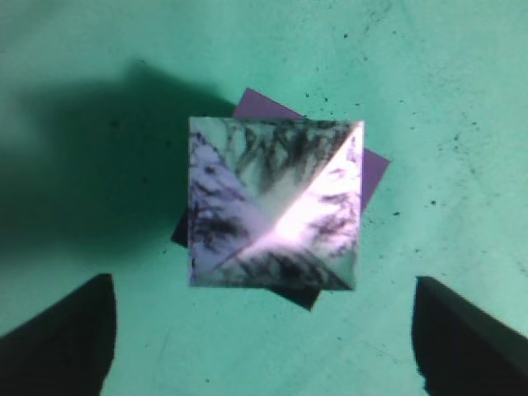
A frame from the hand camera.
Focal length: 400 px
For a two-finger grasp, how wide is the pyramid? About 0.051 metres.
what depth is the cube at About 0.147 metres.
